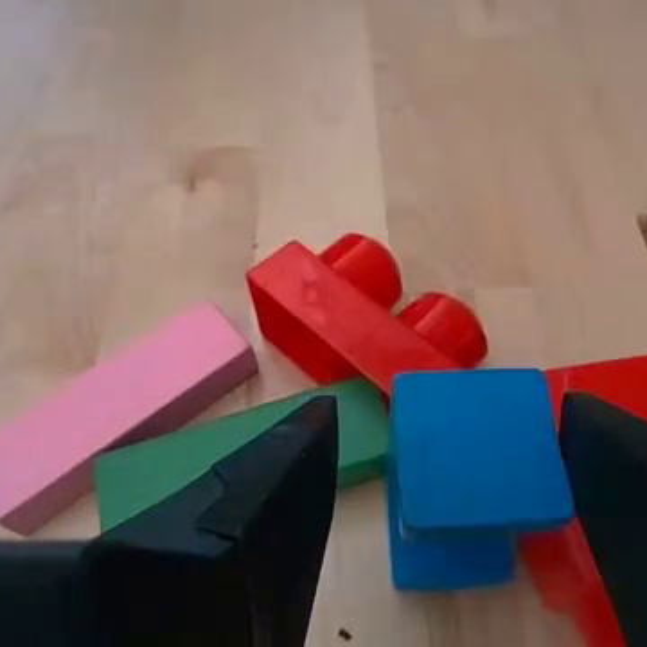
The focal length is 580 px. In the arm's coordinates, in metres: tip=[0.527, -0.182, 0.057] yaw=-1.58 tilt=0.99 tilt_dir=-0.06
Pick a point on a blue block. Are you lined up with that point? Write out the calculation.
Blue block: pixel (469, 459)
Spot straight below the gripper: (446, 431)
Gap right in the picture ≈ 0.003 m
Gap up in the picture ≈ -0.007 m
Picture right, in the arm's axes = (cos(yaw), sin(yaw)) = (cos(-1.58), sin(-1.58)) = (-0.009, -1.000)
Picture up, in the arm's axes = (-sin(yaw), cos(yaw)) = (1.000, -0.009)
Move = gap right · picture right + gap up · picture up = 0.003 · (-0.009, -1.000) + (-0.007) · (1.000, -0.009) = (-0.007, -0.003) m
Target = tip + move = (0.527, -0.182) + (-0.007, -0.003) = (0.520, -0.185) m
Length of the move = √((-0.007)² + (-0.003)²) = 0.008 m
Lined up (within 0.02 m)? 0.008 < 0.02, so yes
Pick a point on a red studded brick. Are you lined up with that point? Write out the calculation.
Red studded brick: pixel (353, 315)
Spot straight below the gripper: (446, 431)
Gap right in the picture ≈ -0.019 m
Gap up in the picture ≈ 0.045 m
Picture right, in the arm's axes = (cos(yaw), sin(yaw)) = (cos(-1.58), sin(-1.58)) = (-0.009, -1.000)
Picture up, in the arm's axes = (-sin(yaw), cos(yaw)) = (1.000, -0.009)
Move = gap right · picture right + gap up · picture up = -0.019 · (-0.009, -1.000) + 0.045 · (1.000, -0.009) = (0.045, 0.019) m
Target = tip + move = (0.527, -0.182) + (0.045, 0.019) = (0.572, -0.163) m
Length of the move = √(0.045² + 0.019²) = 0.049 m
Lined up (within 0.02 m)? 0.049 ≥ 0.02, so no
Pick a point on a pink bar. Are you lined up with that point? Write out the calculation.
Pink bar: pixel (110, 414)
Spot straight below the gripper: (446, 431)
Gap right in the picture ≈ -0.083 m
Gap up in the picture ≈ 0.025 m
Picture right, in the arm's axes = (cos(yaw), sin(yaw)) = (cos(-1.58), sin(-1.58)) = (-0.009, -1.000)
Picture up, in the arm's axes = (-sin(yaw), cos(yaw)) = (1.000, -0.009)
Move = gap right · picture right + gap up · picture up = -0.083 · (-0.009, -1.000) + 0.025 · (1.000, -0.009) = (0.026, 0.083) m
Target = tip + move = (0.527, -0.182) + (0.026, 0.083) = (0.553, -0.099) m
Length of the move = √(0.026² + 0.083²) = 0.087 m
Lined up (within 0.02 m)? 0.087 ≥ 0.02, so no
